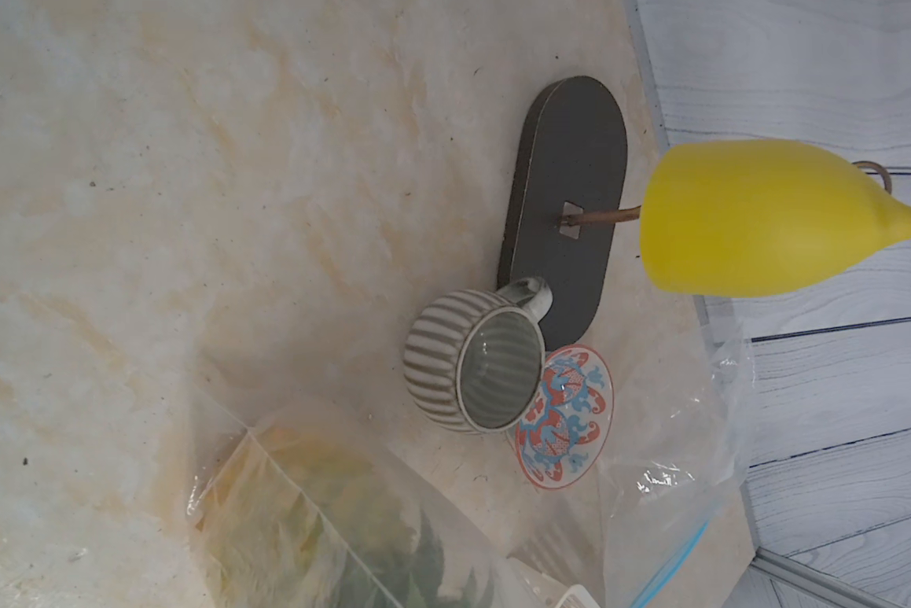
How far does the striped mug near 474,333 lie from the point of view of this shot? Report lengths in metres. In camera coordinates, the striped mug near 474,333 has a depth of 0.357 metres.
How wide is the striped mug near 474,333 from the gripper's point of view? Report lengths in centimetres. In reality, the striped mug near 474,333 is 10.6 centimetres wide.
